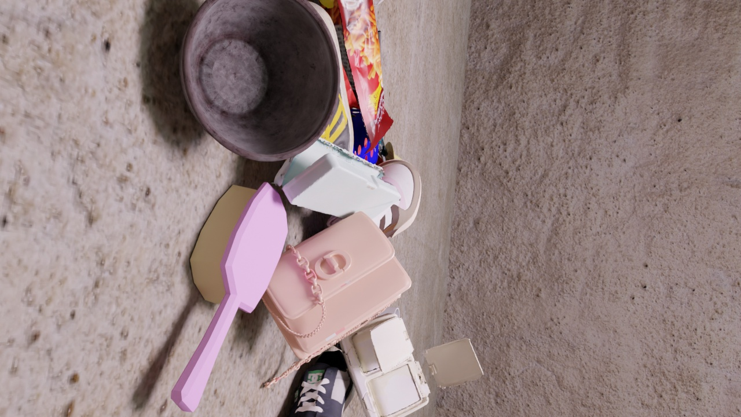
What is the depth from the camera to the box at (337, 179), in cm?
61.8
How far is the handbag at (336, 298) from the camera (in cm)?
65.4
